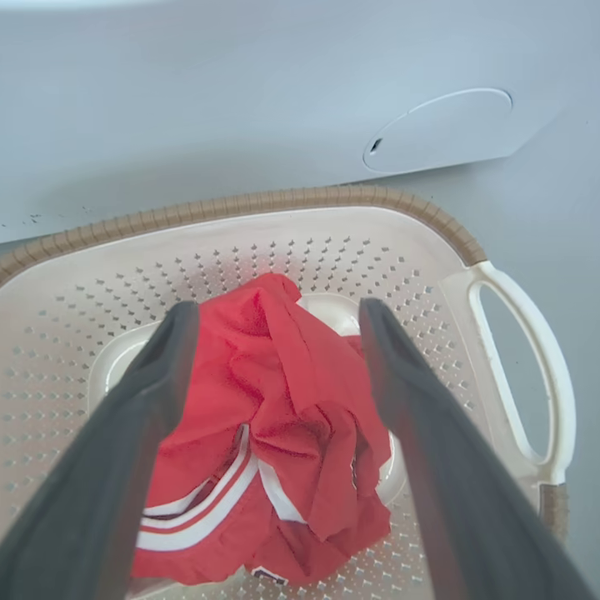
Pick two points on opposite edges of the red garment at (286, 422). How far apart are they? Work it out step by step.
Physical span ≈ 16.3 cm
Edges: (257, 567), (309, 313)
Span in the image = √((309 - 257)² + (567 - 313)²) = 259 px
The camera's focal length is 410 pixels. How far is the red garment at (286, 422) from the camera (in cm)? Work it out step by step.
Distance = focal length · physical span / span in the image = 410 · 16.3 / 259 = 25.8 cm
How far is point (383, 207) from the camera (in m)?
0.25
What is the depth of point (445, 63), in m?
0.24
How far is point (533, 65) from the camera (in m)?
0.25
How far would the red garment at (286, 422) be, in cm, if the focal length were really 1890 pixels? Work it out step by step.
Distance = focal length · physical span / span in the image = 1890 · 16.3 / 259 = 118.9 cm
